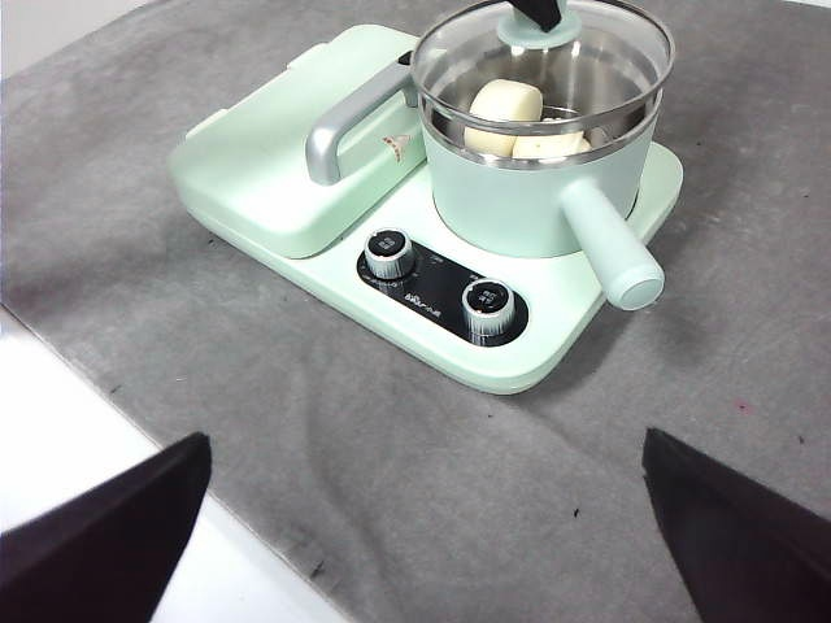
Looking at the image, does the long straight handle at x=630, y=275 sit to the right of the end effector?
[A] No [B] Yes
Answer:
[B] Yes
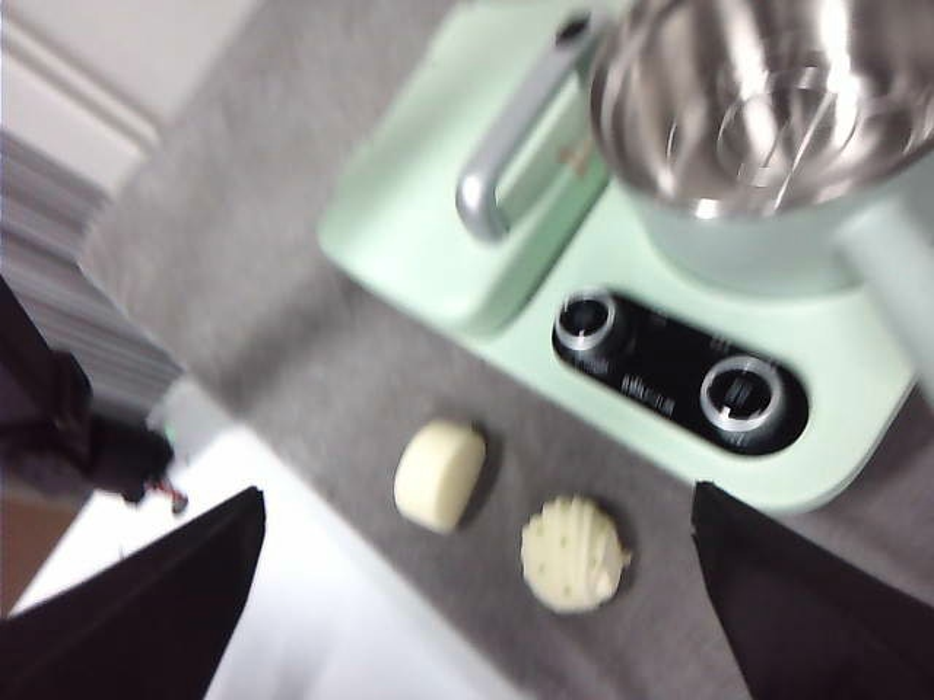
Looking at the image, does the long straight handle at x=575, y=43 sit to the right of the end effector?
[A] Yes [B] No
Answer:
[A] Yes
